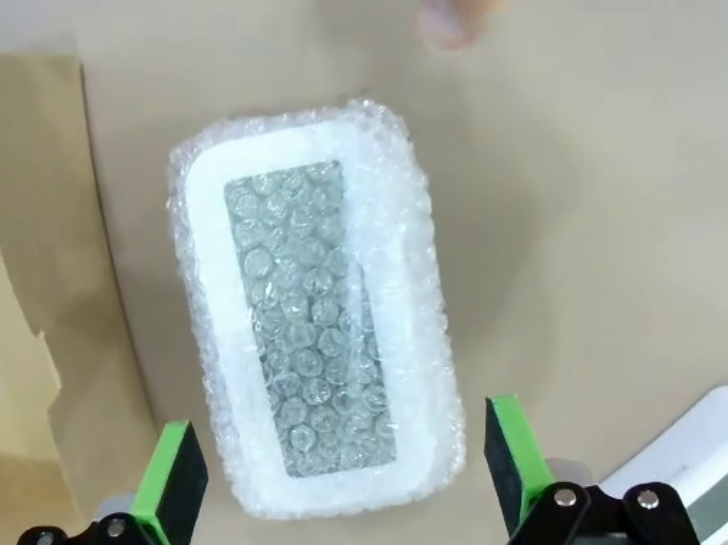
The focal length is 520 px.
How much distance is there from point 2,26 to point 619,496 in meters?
0.405

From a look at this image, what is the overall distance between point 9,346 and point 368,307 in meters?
0.218

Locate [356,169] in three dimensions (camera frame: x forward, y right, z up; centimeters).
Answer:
(16.1, -0.2, 3.2)

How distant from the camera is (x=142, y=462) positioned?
23.8 centimetres

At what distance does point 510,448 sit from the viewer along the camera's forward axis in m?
0.120

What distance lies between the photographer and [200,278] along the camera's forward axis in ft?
0.553

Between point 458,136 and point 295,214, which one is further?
point 458,136

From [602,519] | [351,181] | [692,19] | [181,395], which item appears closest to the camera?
[602,519]

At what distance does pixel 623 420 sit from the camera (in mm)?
250

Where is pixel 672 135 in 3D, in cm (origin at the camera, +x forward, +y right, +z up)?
(20.6, 14.3, 6.3)

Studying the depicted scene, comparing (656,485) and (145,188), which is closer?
(656,485)

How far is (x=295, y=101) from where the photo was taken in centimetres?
20.9

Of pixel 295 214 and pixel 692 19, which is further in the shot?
pixel 692 19

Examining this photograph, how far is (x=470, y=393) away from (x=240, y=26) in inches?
7.84

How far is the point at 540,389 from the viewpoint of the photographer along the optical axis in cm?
24.5

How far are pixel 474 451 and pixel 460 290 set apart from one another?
0.090 metres

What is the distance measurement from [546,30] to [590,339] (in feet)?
0.472

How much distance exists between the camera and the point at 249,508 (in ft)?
0.591

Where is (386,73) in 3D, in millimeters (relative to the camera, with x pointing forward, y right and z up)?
(205, 10, 82)

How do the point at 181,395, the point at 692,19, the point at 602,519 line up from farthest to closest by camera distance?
the point at 181,395, the point at 692,19, the point at 602,519

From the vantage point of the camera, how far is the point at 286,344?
17.1cm

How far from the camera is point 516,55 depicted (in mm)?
200

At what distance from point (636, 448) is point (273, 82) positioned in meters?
0.267
